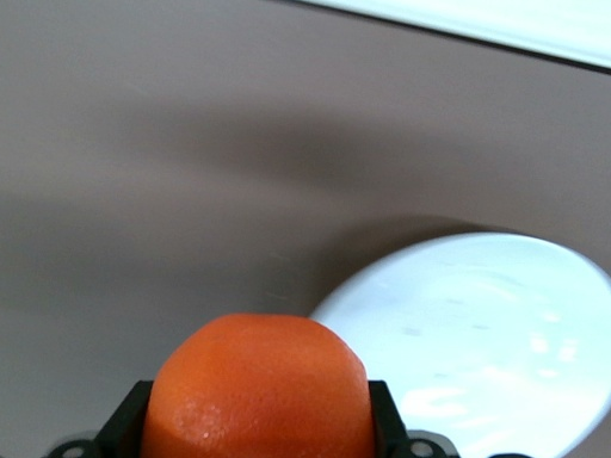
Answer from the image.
<question>What depth does the camera see the orange @ (259, 408) at? (in centimetres) Number only.</question>
<answer>11.3</answer>
<question>the depth at the spot at pixel (590, 103)? (in centimetres) Number only.</question>
<answer>27.2</answer>
<question>Based on this photo, what's the distance between the orange @ (259, 408) and the spot at pixel (543, 363)? (in centimetres) Number only.</question>
<answer>28.9</answer>
